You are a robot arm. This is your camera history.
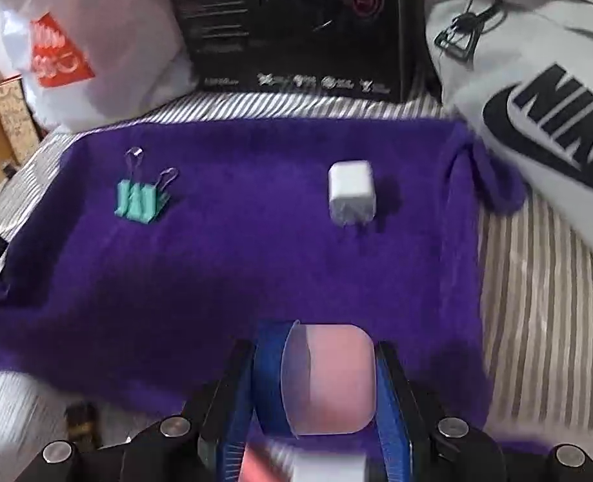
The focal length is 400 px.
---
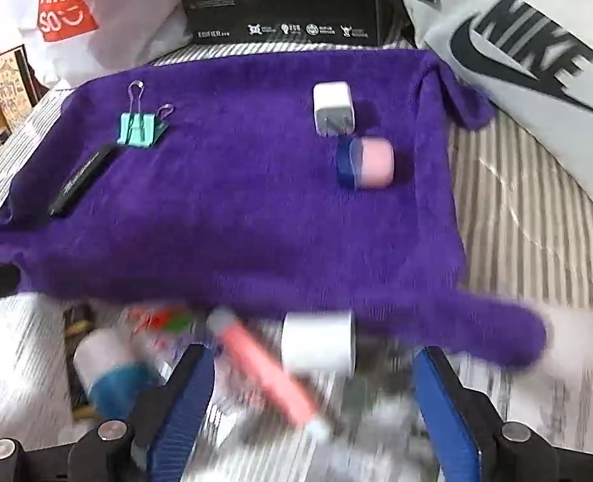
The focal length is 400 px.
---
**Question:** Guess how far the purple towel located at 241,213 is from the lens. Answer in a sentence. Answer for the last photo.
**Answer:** The distance from the camera to the purple towel located at 241,213 is 24.8cm.

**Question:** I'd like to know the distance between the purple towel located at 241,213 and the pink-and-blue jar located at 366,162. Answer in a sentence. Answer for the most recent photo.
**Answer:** The purple towel located at 241,213 and the pink-and-blue jar located at 366,162 sit about 8.4cm from each other.

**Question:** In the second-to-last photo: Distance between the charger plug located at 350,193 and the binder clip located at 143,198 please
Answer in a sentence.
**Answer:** Taking depth into account, the charger plug located at 350,193 and the binder clip located at 143,198 are 15.5cm apart.

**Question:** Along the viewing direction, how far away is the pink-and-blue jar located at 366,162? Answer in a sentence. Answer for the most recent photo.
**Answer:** Seen from the camera, the pink-and-blue jar located at 366,162 lies at a depth of 23.1cm.

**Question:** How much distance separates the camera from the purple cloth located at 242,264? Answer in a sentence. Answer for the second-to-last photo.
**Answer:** The estimated depth of the purple cloth located at 242,264 from the camera is 24.8cm.

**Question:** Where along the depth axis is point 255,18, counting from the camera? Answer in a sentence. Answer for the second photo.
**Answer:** The distance from the camera to point 255,18 is 35.8cm.

